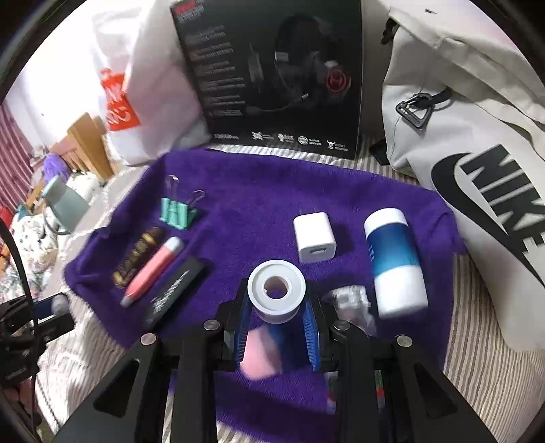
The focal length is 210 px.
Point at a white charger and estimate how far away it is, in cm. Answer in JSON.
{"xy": [316, 245], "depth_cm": 14.3}
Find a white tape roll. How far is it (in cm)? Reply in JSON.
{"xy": [279, 277], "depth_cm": 10.4}
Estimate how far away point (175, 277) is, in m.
0.159
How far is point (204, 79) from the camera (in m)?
0.201
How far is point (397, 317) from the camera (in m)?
0.126
